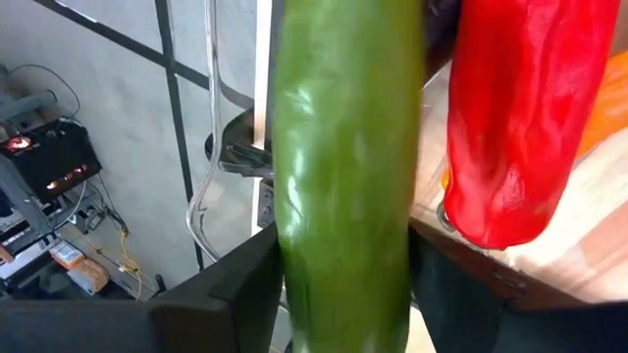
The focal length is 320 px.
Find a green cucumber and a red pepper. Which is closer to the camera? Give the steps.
Green cucumber: pixel (343, 176), depth ≈ 8.0 cm
Red pepper: pixel (520, 118), depth ≈ 10.3 cm
Comparison: 8.0 < 10.3
Closer to the camera: green cucumber
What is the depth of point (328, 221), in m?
0.08
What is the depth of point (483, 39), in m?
0.10
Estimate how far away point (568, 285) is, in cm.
19.8
